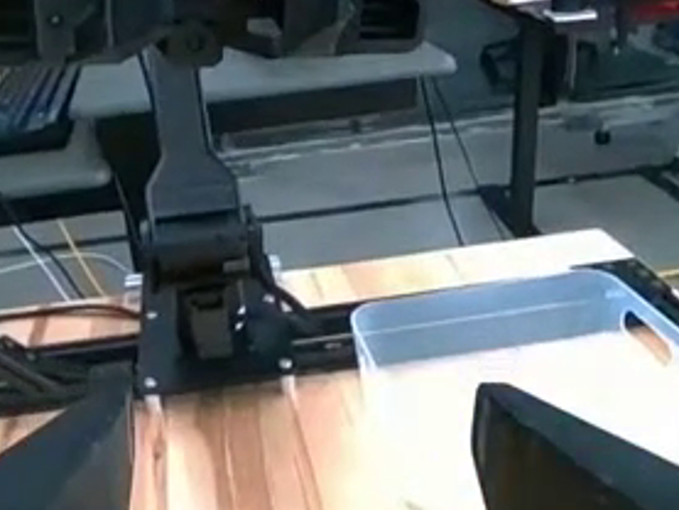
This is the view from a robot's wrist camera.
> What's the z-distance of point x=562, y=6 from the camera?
approximately 227.8 centimeters
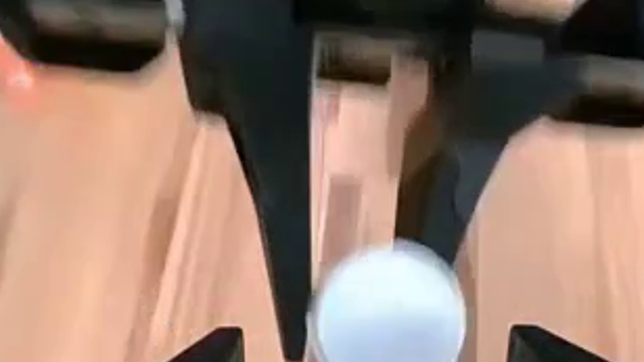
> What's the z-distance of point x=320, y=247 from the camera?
approximately 37.8 centimeters
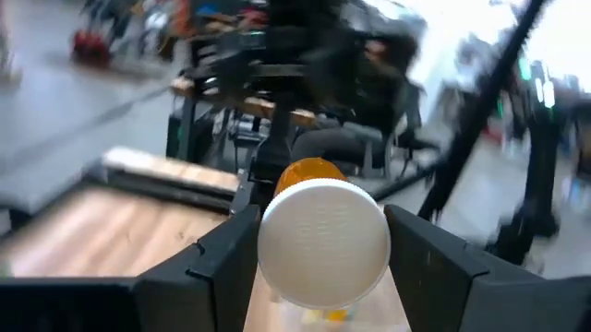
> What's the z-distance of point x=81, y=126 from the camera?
approximately 263.6 centimeters
